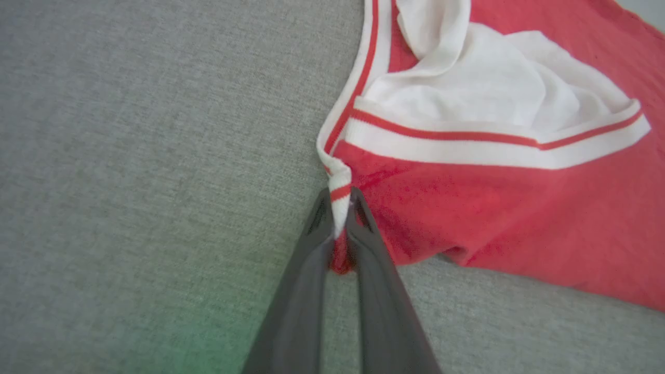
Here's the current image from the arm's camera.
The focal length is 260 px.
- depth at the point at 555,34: 6.4 in
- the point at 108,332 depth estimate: 3.2 in
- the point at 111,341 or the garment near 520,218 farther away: the garment near 520,218
